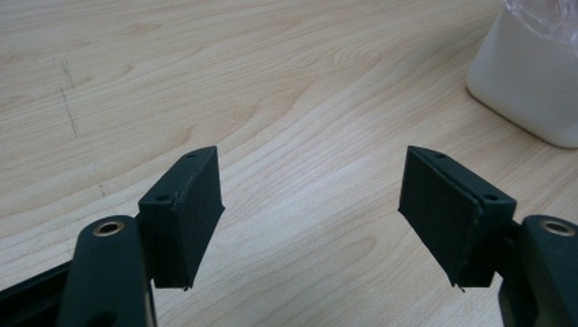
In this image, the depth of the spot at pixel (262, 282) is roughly 14 cm.
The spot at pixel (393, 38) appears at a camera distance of 31 cm.
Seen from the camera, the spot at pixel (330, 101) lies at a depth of 24 cm.
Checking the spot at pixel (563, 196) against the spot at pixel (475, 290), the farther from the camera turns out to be the spot at pixel (563, 196).
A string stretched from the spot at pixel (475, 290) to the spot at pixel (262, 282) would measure 11 cm.
